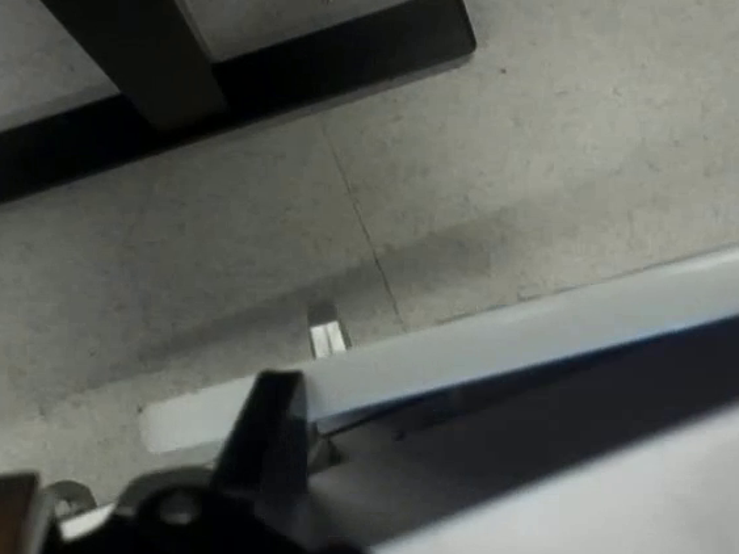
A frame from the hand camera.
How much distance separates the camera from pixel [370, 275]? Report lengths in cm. It's 104.3 cm away.
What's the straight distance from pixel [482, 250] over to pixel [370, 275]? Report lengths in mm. Roughly 124 mm.
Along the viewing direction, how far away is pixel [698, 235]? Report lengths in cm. Approximately 104.3 cm.
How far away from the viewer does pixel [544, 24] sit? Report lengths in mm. About 1067 mm from the camera.
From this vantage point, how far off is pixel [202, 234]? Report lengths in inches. It's about 41.3 in away.
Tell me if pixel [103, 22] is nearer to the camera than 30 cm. No.
